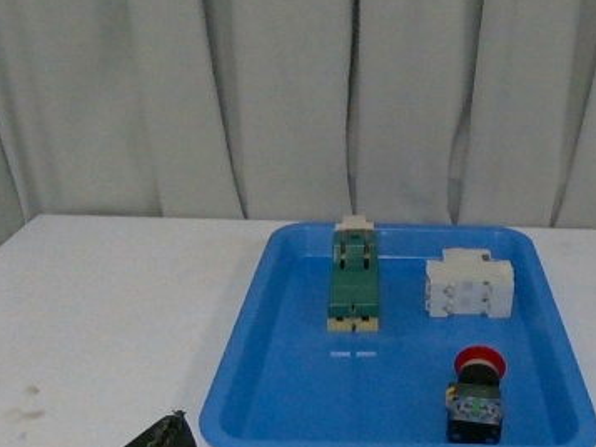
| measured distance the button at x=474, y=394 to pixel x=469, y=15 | 36.6 cm |
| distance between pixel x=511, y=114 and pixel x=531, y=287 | 19.1 cm |
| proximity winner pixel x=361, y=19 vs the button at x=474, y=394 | the button at x=474, y=394 |
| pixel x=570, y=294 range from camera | 60.5 cm |
